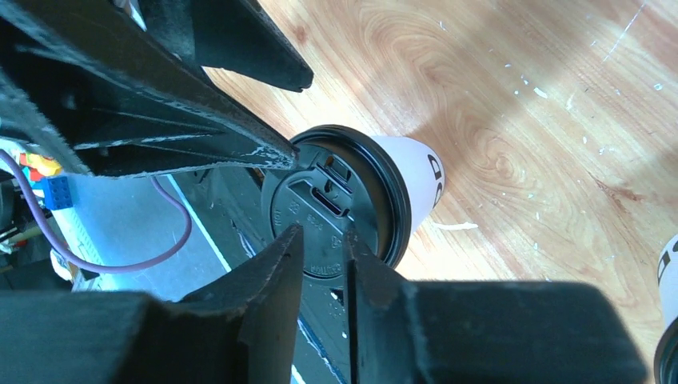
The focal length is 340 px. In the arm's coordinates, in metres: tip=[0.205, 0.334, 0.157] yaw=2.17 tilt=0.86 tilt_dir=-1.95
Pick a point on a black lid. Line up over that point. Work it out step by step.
Black lid: pixel (344, 190)
Where the gripper would land: (347, 219)
Error right in the image ≈ 0.000 m
Error up in the image ≈ 0.014 m
Image right, in the arm's axes = (cos(yaw), sin(yaw)) = (cos(2.17), sin(2.17)) = (-0.564, 0.826)
Image up, in the arm's axes = (-sin(yaw), cos(yaw)) = (-0.826, -0.564)
Move = error right × image right + error up × image up = 0.000 × (-0.564, 0.826) + 0.014 × (-0.826, -0.564) = (-0.012, -0.008) m
Target = tip + move = (0.205, 0.334) + (-0.012, -0.008) = (0.193, 0.326) m
Distance to move = √((-0.012)² + (-0.008)²) = 0.014 m
Lined up before moving (within 0.02 m)? 0.014 < 0.02, so yes
